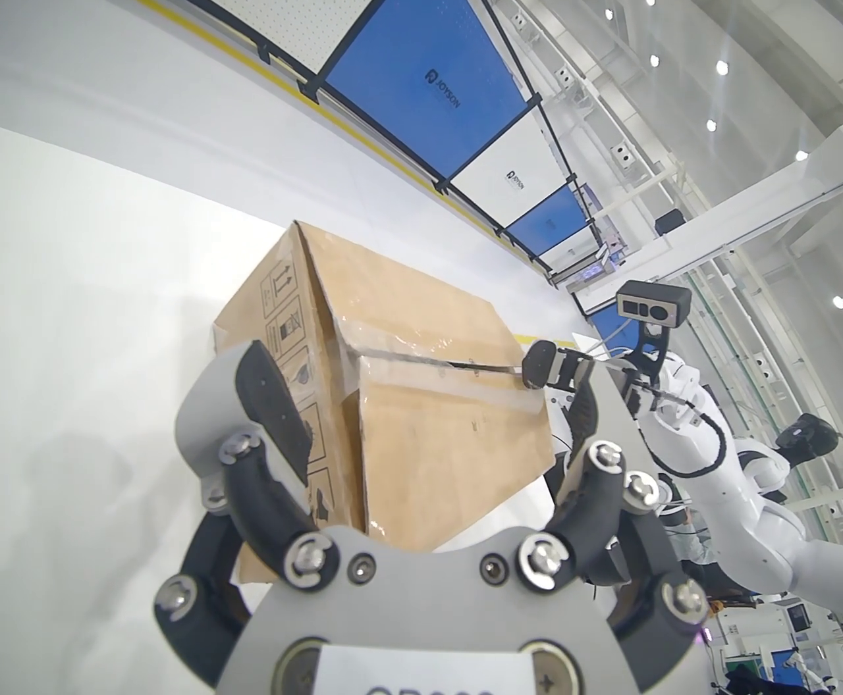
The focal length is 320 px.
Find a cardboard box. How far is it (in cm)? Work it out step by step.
Location: (423, 440)
Edge pixels: (296, 223), (470, 525)
Size in the image = √((470 − 296)² + (525 − 223)²) = 349 px
Physical size ≈ 25.9 cm
Distance from the camera = focal length × physical size ÷ size in the image = 320 × 25.9 ÷ 349 = 23.7 cm
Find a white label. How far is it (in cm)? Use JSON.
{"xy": [346, 669], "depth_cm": 4.6}
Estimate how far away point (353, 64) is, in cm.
189.4
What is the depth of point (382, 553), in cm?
6.3
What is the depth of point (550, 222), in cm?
425.3
